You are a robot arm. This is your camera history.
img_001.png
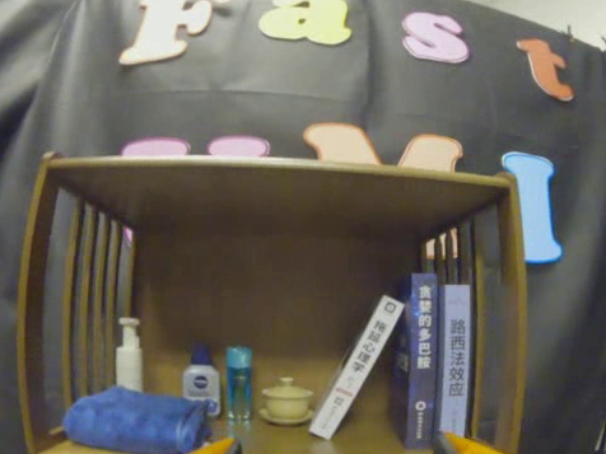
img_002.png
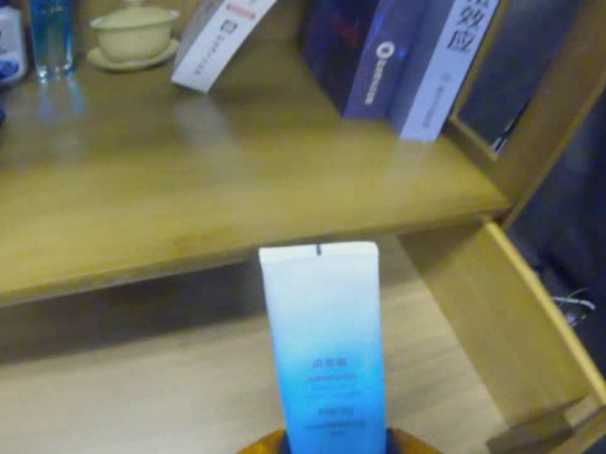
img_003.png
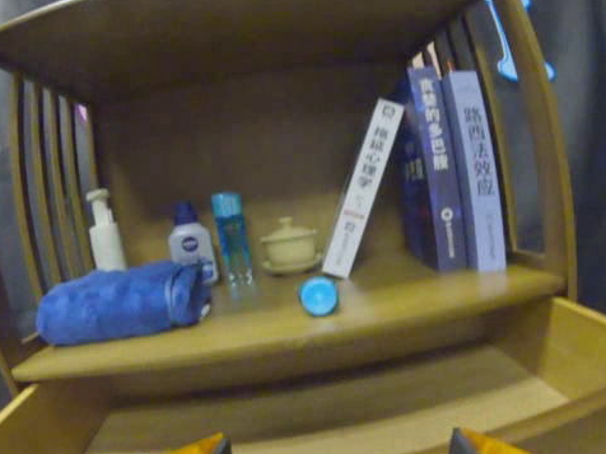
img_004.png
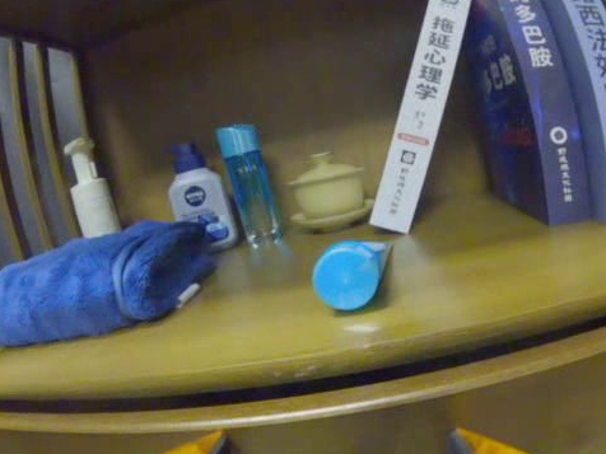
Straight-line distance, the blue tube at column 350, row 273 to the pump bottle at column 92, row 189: 14.1in.
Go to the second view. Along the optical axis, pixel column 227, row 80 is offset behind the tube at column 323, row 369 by 9.0in.
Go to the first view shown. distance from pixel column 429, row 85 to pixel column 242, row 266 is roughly 30.4in
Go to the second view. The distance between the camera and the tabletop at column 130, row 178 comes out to 9.4in.
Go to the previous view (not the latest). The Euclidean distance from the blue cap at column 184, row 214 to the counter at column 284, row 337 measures 13.2in.
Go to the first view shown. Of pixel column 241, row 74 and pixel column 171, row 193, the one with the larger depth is pixel column 241, row 74.
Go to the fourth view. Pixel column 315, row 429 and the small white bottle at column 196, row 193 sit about 14.1in from each other.
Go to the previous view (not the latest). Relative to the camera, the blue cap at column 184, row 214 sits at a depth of 23.0in.
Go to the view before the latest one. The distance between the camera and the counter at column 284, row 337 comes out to 12.2in.
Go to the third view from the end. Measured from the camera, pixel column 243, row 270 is 13.3in away.
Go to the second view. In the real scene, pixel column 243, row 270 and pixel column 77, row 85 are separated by 10.0in, point to point.
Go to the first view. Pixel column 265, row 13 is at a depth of 42.8in.
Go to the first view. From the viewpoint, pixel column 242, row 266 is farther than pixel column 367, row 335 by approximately 7.5in.
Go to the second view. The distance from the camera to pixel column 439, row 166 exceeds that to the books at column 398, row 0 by 2.0in.
